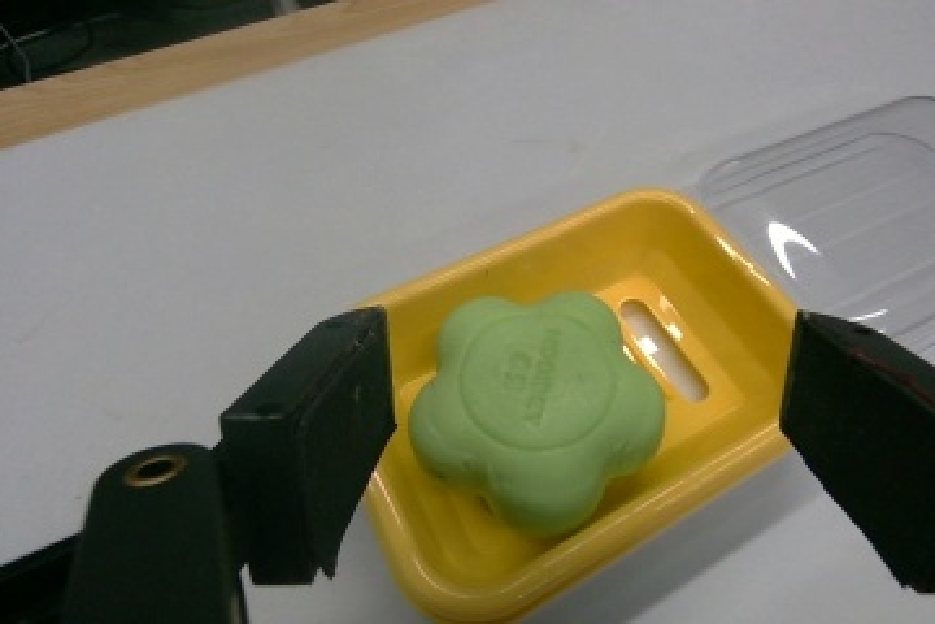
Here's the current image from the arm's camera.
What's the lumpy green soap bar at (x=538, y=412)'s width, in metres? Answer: Roughly 0.060m.
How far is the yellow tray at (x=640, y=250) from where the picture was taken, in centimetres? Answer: Roughly 19.5cm.
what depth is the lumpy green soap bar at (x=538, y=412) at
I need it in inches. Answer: Roughly 5.2in.
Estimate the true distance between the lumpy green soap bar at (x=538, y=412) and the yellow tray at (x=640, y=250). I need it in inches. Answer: Roughly 3.3in.
